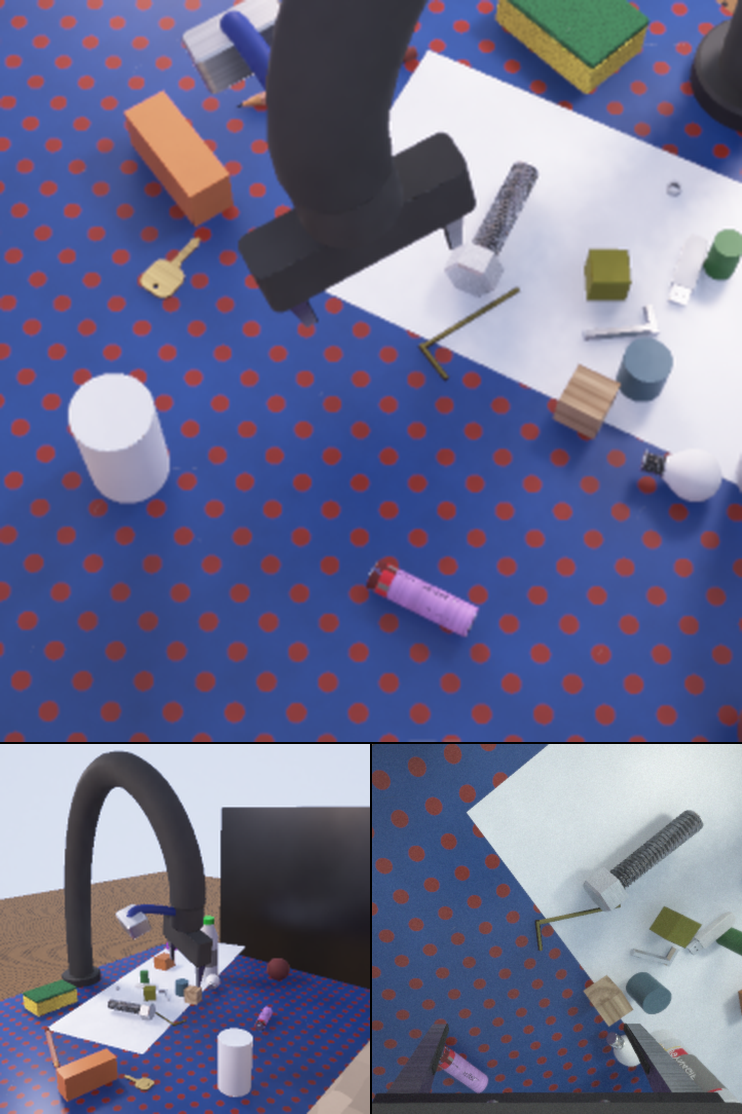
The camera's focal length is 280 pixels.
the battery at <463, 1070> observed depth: 26.4 centimetres
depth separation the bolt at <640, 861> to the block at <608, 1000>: 4.0 centimetres
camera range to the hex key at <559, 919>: 24.8 centimetres
